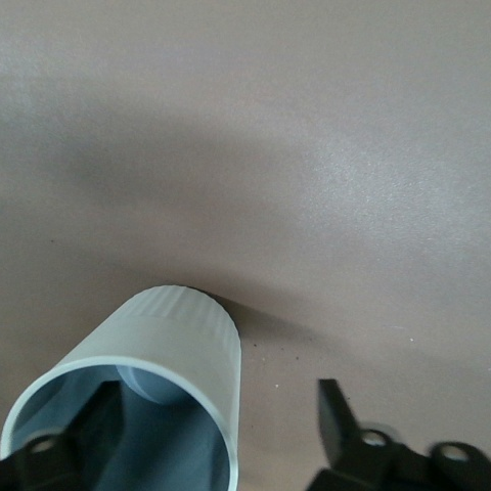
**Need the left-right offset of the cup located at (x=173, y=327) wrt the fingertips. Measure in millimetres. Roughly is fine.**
20 mm left

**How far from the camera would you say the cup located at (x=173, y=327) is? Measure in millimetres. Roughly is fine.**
Approximately 165 mm

